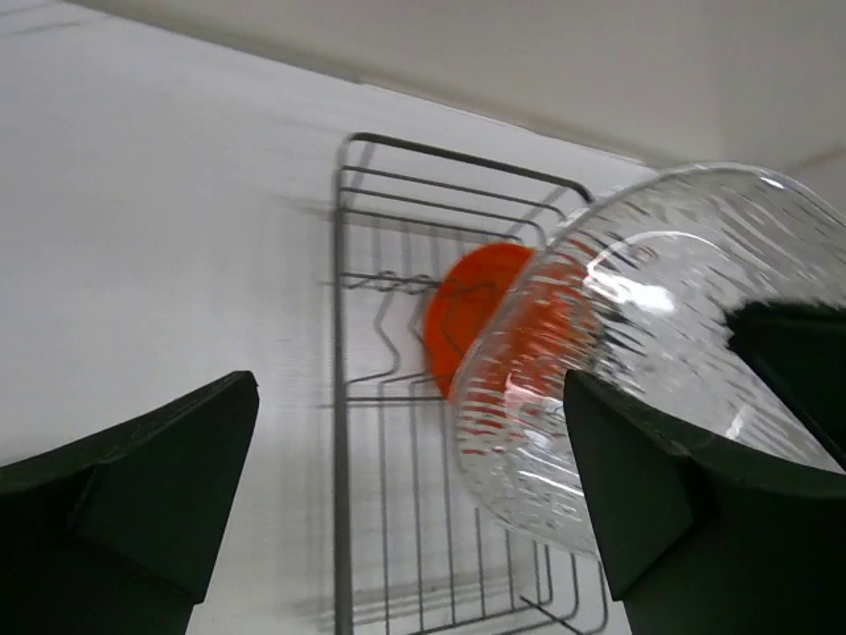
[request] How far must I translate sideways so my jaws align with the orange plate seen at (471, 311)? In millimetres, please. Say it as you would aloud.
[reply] Forty-six millimetres to the right.
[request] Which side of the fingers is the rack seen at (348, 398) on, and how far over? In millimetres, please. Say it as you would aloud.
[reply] Sixty-two millimetres to the left.
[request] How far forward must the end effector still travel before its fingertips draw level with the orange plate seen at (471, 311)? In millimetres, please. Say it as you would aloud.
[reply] Two hundred nineteen millimetres.
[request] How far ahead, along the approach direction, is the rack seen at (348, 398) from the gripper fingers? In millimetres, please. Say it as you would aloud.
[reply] One hundred fifty-three millimetres.
